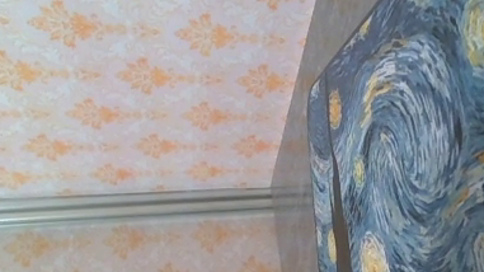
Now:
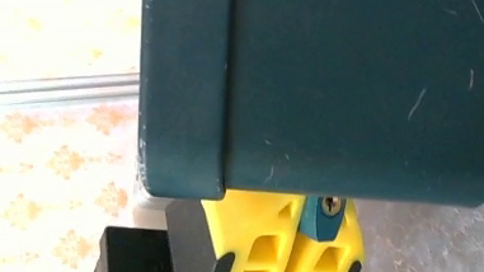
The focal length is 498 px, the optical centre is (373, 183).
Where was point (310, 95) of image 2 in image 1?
out of view
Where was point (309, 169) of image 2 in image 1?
moved
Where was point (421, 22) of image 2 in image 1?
out of view
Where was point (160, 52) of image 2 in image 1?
moved
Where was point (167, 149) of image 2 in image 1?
moved
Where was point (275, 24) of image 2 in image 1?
out of view
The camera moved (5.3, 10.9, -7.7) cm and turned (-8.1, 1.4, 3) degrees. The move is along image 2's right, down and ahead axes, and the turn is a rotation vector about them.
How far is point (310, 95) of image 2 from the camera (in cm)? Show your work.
Same point in image 1: out of view, so can't triangulate
Depth by eye ≈ 8.6 cm
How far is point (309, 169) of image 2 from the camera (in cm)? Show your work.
Same point in image 1: it moved, so can't triangulate
Depth by eye ≈ 8.8 cm
